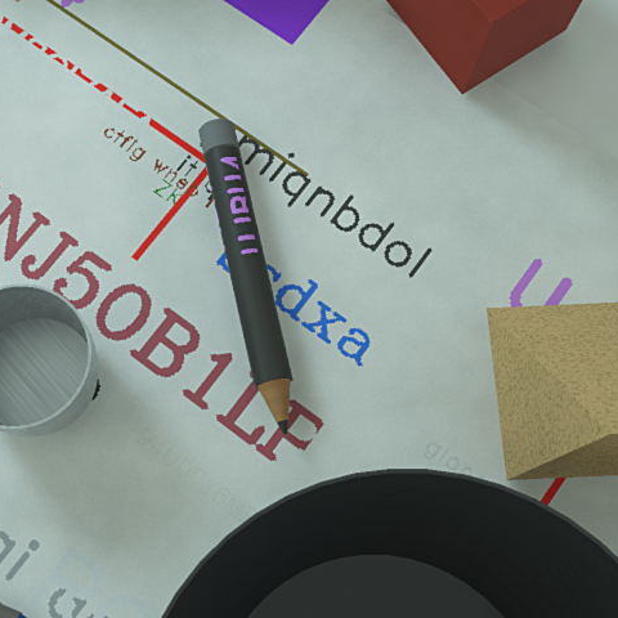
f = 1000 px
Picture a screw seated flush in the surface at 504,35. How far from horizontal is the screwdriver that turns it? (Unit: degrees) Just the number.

0

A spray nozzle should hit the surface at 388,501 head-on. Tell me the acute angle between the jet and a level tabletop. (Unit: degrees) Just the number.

12

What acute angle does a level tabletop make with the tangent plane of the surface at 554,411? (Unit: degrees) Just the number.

90

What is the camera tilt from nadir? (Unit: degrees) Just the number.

16

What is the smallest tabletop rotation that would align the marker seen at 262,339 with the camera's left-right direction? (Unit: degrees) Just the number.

77

